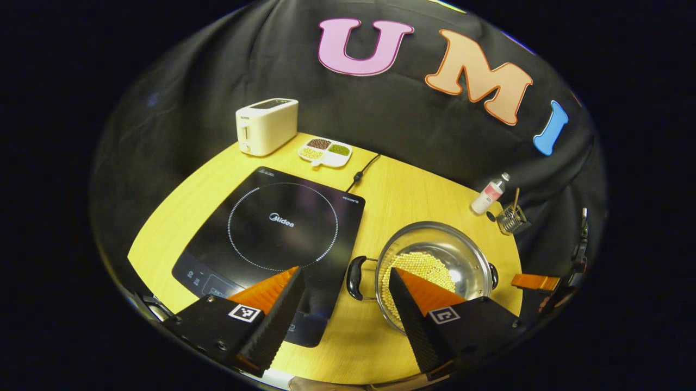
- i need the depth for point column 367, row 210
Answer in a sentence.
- The distance between the lens and point column 367, row 210 is 15.4 inches.
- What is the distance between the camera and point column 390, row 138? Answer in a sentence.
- Point column 390, row 138 sits 19.9 inches from the camera.
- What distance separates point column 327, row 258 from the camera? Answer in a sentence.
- Seen from the camera, point column 327, row 258 lies at a depth of 9.6 inches.
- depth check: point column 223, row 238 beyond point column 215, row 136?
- No
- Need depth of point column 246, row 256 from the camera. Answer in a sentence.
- The camera sees point column 246, row 256 at a depth of 8.3 inches.
